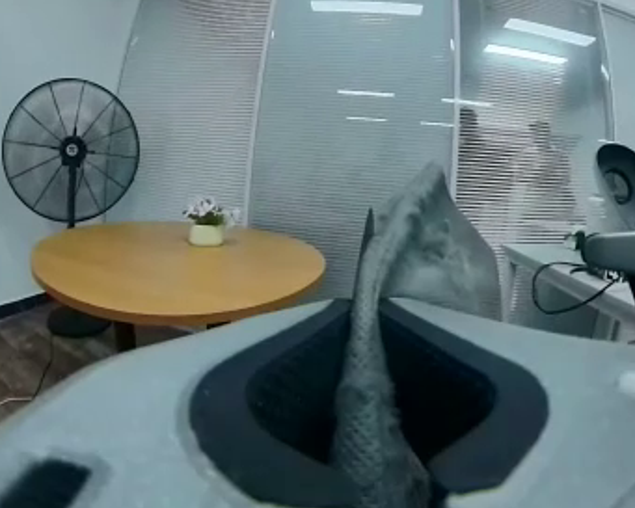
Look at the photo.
- dist point (503, 274) to point (341, 170) (m): 1.0
- dist point (287, 255) to point (241, 0) (m): 1.6
- dist point (162, 84) to point (447, 121) (m): 1.8
- point (241, 0) z distance from camera (m): 1.3
- point (341, 170) distance from lens (m): 1.4
